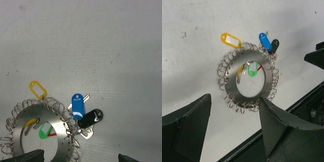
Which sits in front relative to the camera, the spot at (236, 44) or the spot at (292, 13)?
spot at (236, 44)

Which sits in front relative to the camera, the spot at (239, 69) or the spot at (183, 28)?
spot at (183, 28)

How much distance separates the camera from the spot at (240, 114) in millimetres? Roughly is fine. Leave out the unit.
310

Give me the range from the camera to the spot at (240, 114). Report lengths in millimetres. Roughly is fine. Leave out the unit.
310

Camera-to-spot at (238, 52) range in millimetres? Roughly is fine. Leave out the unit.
296

